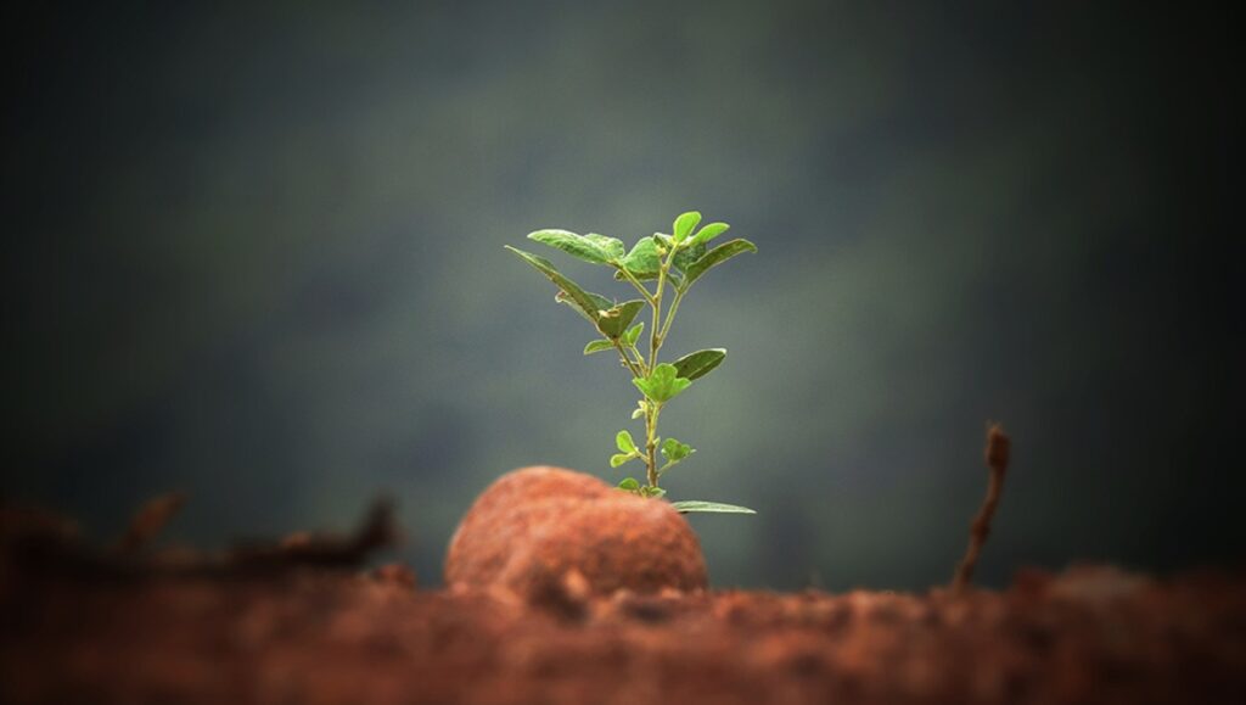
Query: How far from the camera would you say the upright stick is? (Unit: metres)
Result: 0.214
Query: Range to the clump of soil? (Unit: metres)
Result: 0.224
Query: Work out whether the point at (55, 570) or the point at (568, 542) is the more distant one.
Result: point at (568, 542)
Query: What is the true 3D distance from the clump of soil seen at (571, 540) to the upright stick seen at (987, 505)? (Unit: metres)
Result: 0.087
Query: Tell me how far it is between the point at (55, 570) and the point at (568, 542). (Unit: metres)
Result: 0.107
